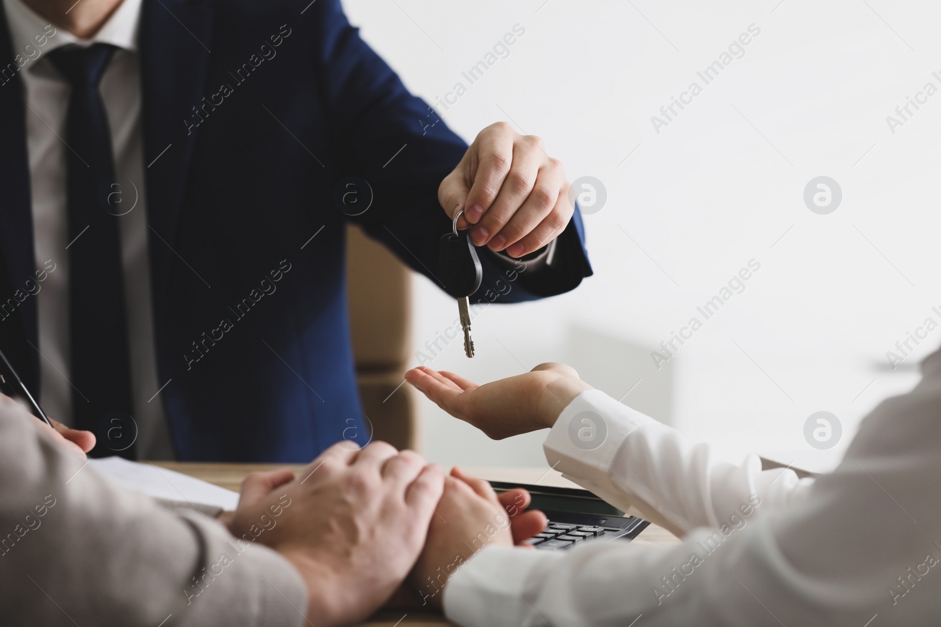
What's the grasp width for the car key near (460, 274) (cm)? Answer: 4 cm
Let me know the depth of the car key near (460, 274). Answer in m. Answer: 0.75 m
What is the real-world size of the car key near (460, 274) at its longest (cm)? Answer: 12 cm
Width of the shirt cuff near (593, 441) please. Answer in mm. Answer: 63 mm
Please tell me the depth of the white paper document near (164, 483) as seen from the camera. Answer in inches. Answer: 31 in
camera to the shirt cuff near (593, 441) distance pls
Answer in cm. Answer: 63 cm
